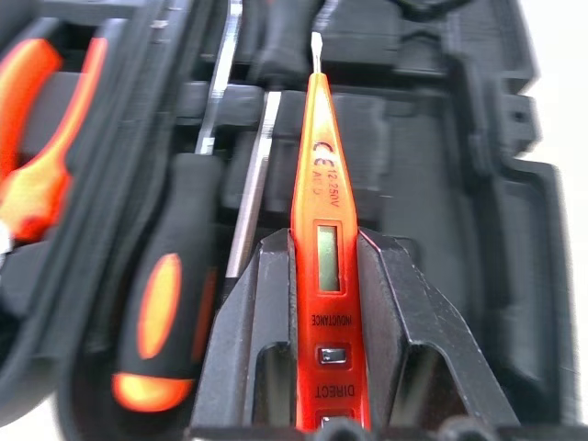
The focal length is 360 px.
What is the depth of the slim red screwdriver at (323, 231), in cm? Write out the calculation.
Real span ≈ 1.7 cm
Edge pixels: (291, 232), (357, 230)
Span in pixels = √((357 - 291)² + (232 - 230)²) = 66 px
Distance from the camera = focal length × real span / span in pixels = 360 × 1.7 / 66 = 9.3 cm
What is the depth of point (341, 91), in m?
0.160
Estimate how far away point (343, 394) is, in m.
0.081
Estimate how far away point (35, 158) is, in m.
0.138
